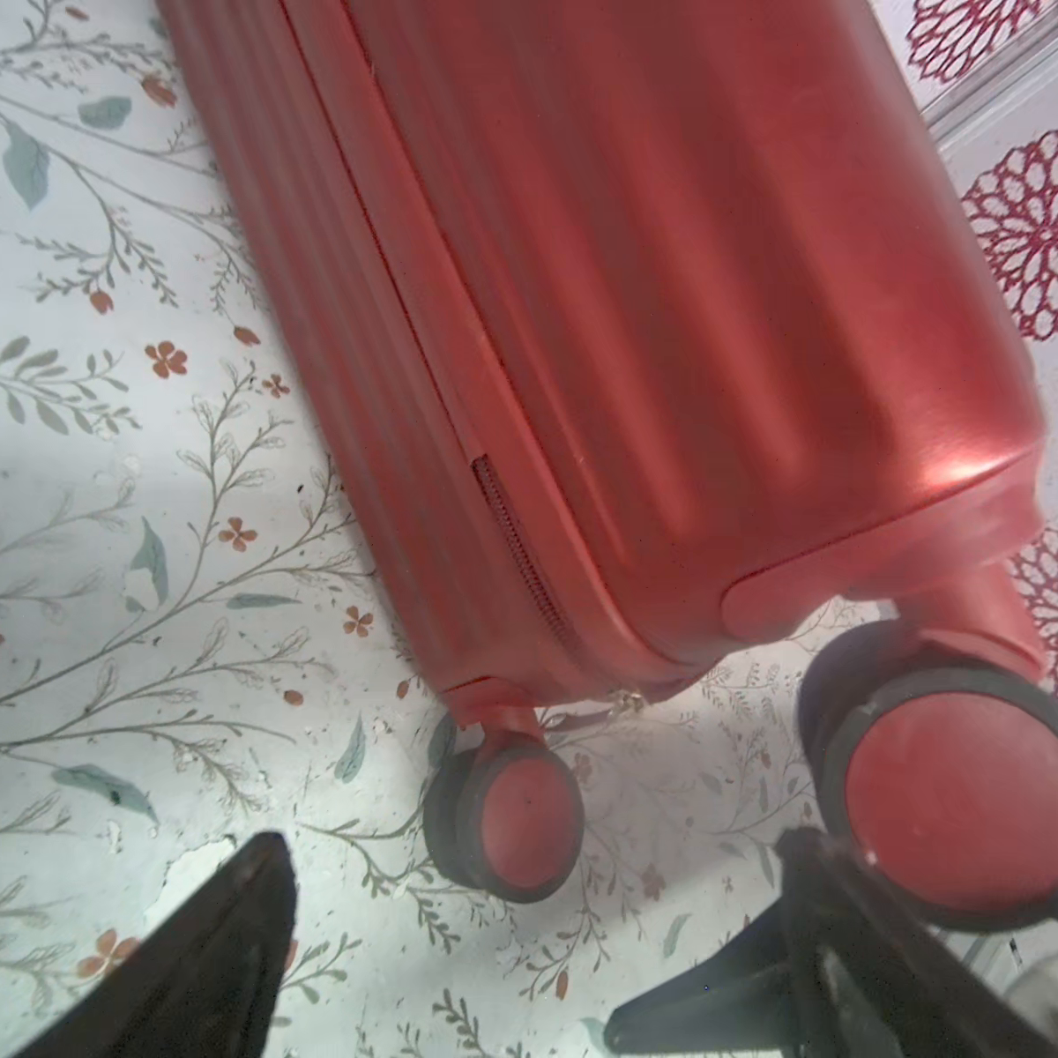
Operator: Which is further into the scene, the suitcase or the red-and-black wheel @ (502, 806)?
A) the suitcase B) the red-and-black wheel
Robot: B
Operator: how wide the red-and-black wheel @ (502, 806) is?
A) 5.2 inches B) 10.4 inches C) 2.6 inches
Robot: C
